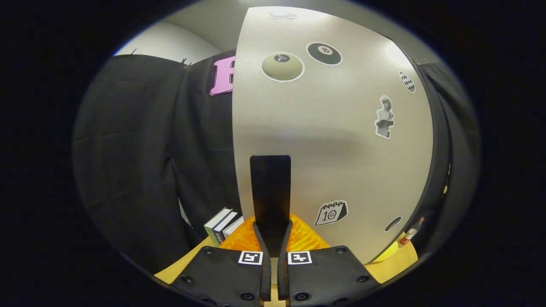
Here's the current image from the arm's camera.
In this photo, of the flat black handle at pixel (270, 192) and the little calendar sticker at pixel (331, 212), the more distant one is the little calendar sticker.
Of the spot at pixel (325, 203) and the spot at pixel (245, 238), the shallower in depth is the spot at pixel (245, 238).
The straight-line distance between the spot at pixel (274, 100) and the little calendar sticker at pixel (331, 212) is 6.8 inches.
